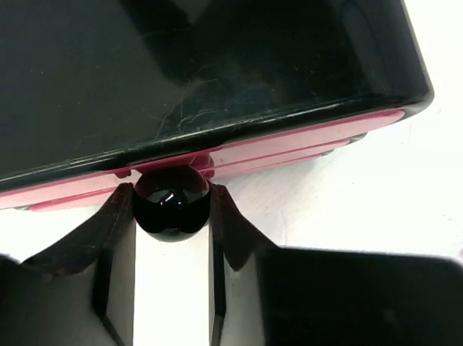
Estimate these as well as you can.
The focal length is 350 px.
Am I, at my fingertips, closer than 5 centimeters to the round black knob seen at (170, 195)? Yes.
